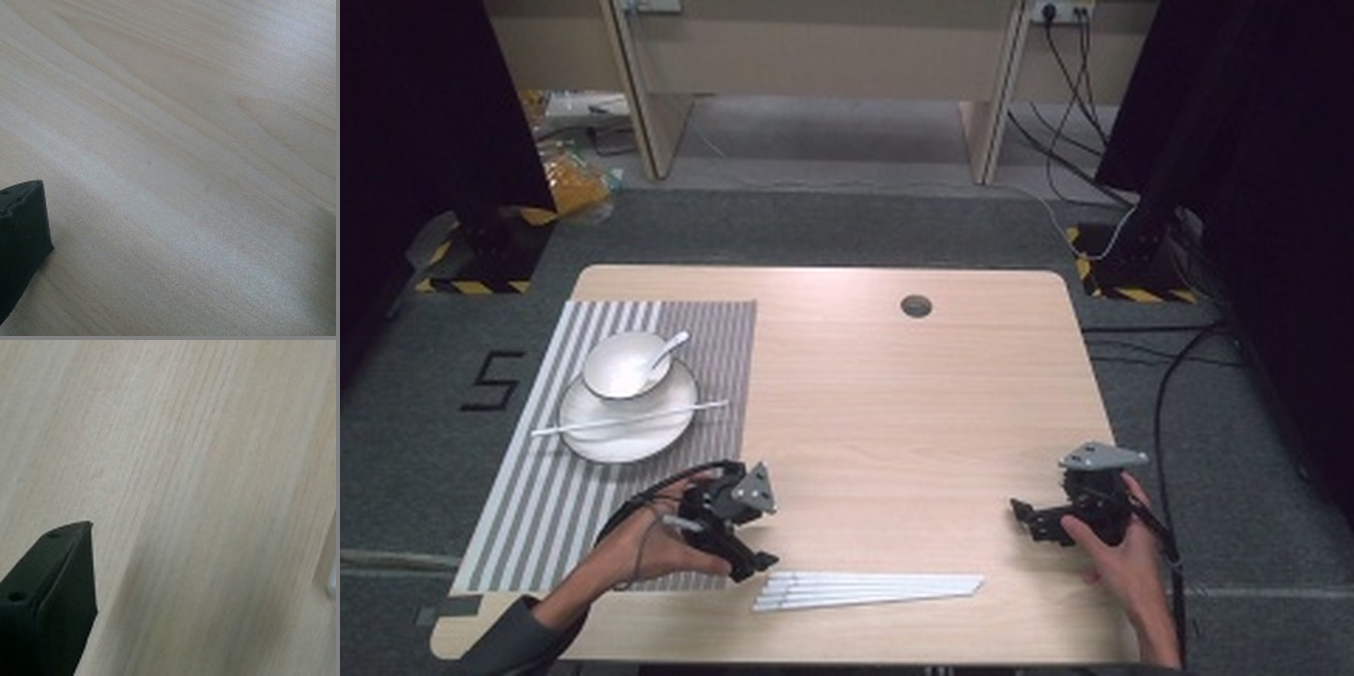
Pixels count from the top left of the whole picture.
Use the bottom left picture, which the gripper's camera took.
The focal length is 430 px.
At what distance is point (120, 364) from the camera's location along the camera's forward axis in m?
0.146

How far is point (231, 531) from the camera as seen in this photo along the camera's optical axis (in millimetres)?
131

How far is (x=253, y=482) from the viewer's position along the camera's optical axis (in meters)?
0.134

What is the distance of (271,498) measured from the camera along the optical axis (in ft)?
0.435

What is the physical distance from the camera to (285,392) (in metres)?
0.140

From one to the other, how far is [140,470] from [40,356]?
0.053 m

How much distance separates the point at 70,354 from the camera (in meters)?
0.148

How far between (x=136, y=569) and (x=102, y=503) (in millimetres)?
23

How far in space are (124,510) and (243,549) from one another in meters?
0.039

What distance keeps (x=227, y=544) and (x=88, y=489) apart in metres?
0.047

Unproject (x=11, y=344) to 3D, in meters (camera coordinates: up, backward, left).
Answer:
(0.055, -0.150, 0.053)

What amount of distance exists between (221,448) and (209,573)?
0.040 metres

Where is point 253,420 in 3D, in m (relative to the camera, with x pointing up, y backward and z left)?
(0.028, -0.139, -0.028)

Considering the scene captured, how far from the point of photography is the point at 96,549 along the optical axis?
5.23 inches

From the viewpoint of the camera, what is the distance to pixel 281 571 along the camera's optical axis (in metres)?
0.128

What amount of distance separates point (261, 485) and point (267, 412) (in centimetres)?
2.5

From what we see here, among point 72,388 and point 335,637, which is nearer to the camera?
point 335,637

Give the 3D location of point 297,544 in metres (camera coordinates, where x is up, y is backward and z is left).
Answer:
(-0.011, -0.129, -0.039)

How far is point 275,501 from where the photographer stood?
0.434 feet

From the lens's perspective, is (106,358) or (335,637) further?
(106,358)
